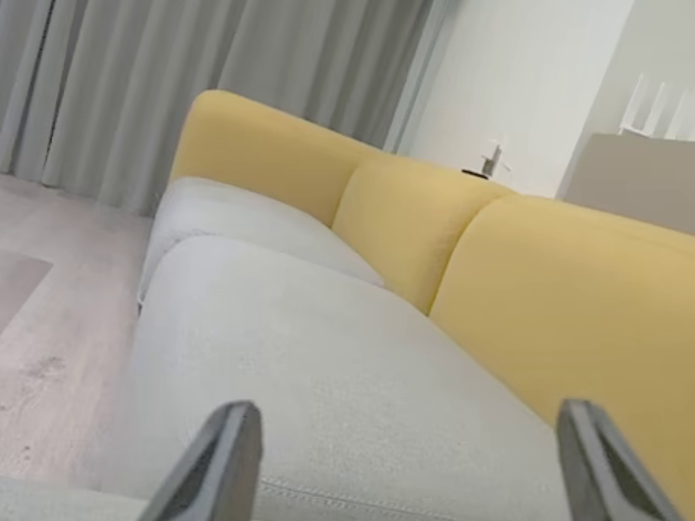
What's the distance to pixel x=447, y=110 from the camera position? Tell me briefly.
From the viewpoint of this photo, pixel x=447, y=110 is 10.4 ft away.

Quick check: how far is pixel x=447, y=110 from pixel x=28, y=183? Tell me briefly.
Between pixel x=447, y=110 and pixel x=28, y=183, the distance is 6.3 ft.

does the camera sit more than 20 ft from pixel x=87, y=131
no

Of pixel x=671, y=209 and pixel x=424, y=214, which one is farther from the camera? Tell me briefly.
Between pixel x=424, y=214 and pixel x=671, y=209, the greater distance from the camera belongs to pixel x=424, y=214.

What's the camera's distance to pixel x=235, y=485? Tell me briefly.
Looking through the camera, pixel x=235, y=485 is about 0.3 ft away.

Is pixel x=28, y=183 further back in the scene than pixel x=162, y=354?
yes

